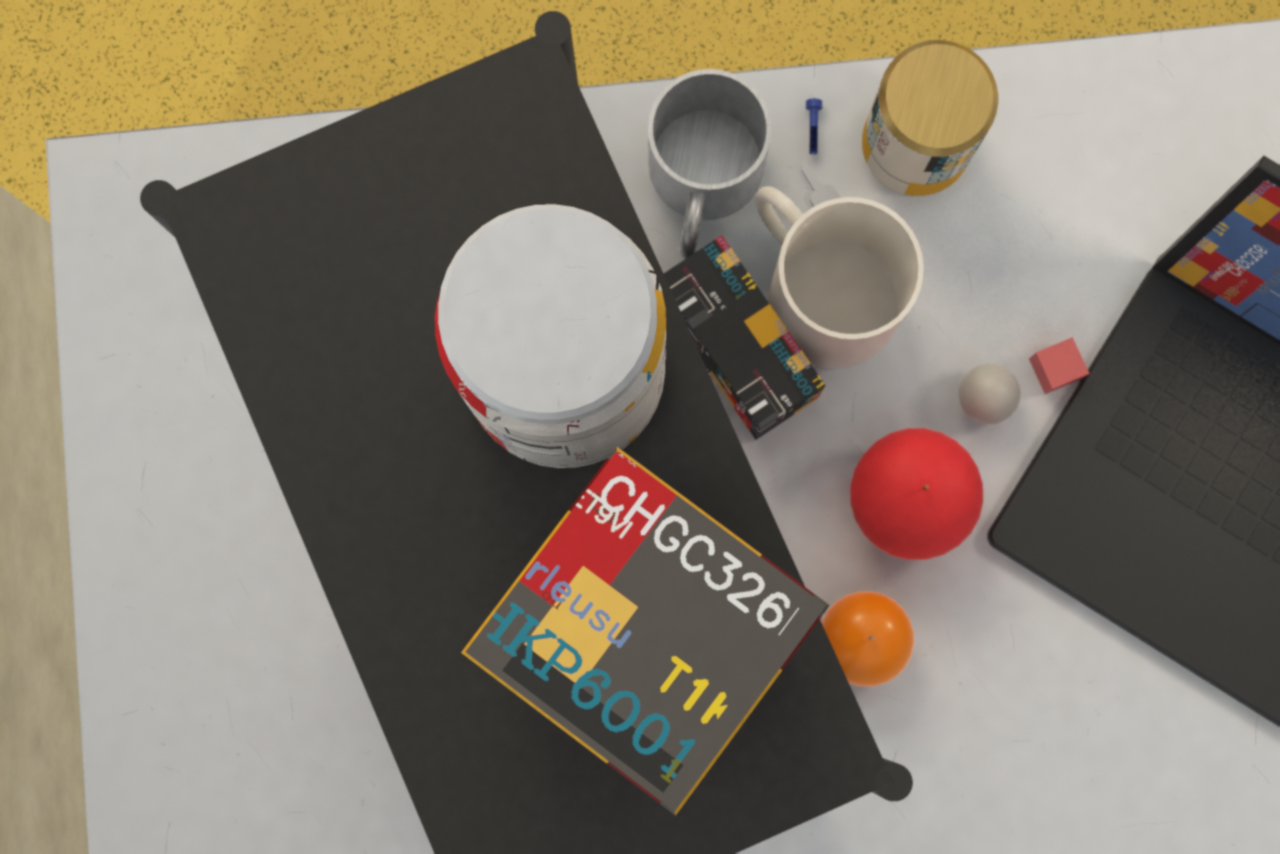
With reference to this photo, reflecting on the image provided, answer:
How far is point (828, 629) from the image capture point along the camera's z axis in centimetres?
123.8

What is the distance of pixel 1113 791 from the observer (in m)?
1.27

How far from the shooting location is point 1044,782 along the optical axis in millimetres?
1267

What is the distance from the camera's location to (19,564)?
1425 millimetres

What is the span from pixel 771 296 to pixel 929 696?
0.914 ft

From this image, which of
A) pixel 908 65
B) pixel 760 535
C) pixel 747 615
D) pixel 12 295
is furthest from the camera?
pixel 12 295

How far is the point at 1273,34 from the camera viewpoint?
52.30 inches

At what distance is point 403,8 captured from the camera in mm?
2020

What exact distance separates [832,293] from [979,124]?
0.16 metres

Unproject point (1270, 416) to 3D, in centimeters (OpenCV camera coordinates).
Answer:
(41.1, -0.7, 128.3)

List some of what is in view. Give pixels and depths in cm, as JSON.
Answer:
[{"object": "ball", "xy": [989, 393], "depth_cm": 126.0}, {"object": "box", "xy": [645, 630], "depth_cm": 53.6}]

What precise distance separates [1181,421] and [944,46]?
0.958 feet

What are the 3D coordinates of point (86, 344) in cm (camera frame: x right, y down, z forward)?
(-36.8, -5.5, 130.9)

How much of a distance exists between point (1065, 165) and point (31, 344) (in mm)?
782

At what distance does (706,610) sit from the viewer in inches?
21.11

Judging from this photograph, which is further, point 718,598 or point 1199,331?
point 1199,331

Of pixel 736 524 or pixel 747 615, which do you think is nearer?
pixel 747 615

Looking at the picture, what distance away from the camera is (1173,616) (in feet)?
4.16
